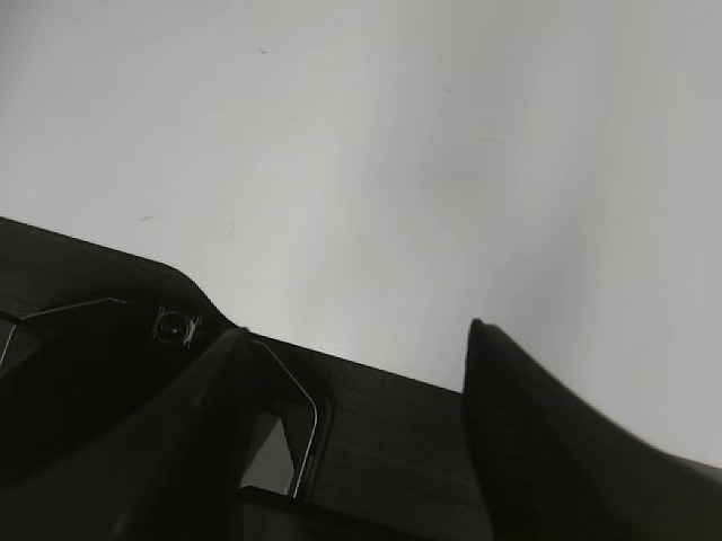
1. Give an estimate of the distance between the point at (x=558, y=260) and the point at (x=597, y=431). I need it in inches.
10.8 in
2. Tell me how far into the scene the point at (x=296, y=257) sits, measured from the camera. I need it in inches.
13.3 in
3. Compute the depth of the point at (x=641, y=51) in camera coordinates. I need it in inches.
13.6 in
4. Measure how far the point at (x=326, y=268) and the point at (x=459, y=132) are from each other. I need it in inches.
4.6 in
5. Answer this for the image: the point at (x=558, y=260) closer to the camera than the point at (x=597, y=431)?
No
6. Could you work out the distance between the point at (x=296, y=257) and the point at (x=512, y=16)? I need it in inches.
7.9 in
